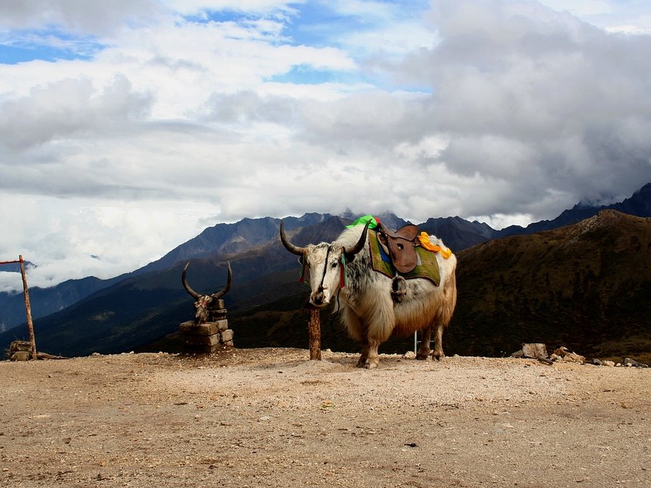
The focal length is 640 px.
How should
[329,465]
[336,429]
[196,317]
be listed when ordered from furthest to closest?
[196,317]
[336,429]
[329,465]

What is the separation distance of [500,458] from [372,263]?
739 centimetres

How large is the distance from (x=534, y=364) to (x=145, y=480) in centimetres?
1056

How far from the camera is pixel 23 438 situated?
906cm

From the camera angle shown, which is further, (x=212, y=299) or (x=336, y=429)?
(x=212, y=299)

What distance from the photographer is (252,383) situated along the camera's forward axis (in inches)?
518

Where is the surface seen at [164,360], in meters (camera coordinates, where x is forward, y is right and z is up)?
(18.64, -4.71, -3.41)

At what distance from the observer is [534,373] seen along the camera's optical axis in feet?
43.6

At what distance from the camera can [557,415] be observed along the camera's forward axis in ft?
32.7

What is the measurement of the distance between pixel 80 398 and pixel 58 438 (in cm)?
360

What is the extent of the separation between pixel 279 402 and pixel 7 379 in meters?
7.52

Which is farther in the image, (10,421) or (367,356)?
(367,356)

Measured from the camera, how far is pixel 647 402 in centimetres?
1079

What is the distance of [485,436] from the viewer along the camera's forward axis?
8686mm

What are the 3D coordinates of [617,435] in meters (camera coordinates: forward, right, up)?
(8.73, 3.95, -2.59)

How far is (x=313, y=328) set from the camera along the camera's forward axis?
1675 cm

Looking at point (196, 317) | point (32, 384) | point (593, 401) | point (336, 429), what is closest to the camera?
point (336, 429)

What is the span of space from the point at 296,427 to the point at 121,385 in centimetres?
626

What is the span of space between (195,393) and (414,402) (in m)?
4.36

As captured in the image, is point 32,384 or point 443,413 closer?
point 443,413

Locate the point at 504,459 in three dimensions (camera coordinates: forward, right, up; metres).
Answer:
(7.63, 2.12, -2.56)

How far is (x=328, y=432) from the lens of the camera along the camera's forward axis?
9012mm

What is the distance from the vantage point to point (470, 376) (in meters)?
12.8
